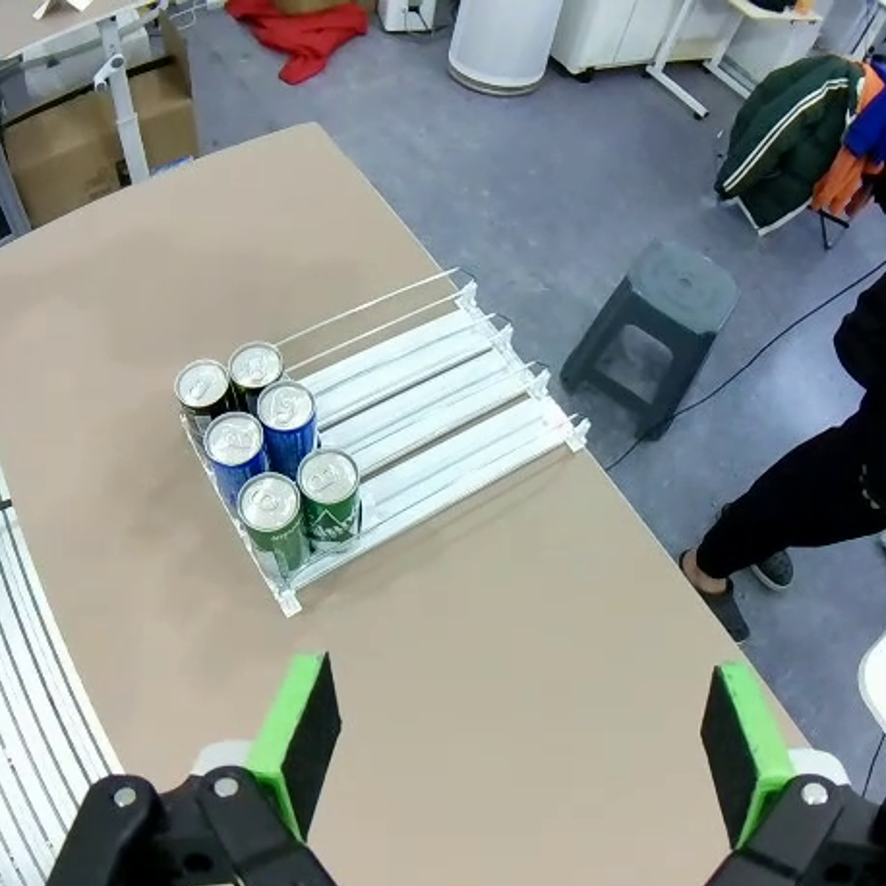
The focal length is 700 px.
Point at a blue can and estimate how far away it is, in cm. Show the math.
Pixel: (285, 405)
Edge pixels: (265, 431), (313, 428)
Size in pixels = √((313 - 265)² + (431 - 428)²) = 48 px
True size ≈ 4.2 cm
Distance from the camera = focal length × true size / size in pixels = 700 × 4.2 / 48 = 61.2 cm
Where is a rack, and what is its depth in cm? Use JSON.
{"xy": [436, 407], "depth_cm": 76.9}
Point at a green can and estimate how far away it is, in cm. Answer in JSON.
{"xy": [267, 503], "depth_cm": 54.4}
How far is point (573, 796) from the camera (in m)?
0.618
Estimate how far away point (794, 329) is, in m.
2.226
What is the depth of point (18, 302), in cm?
72.9
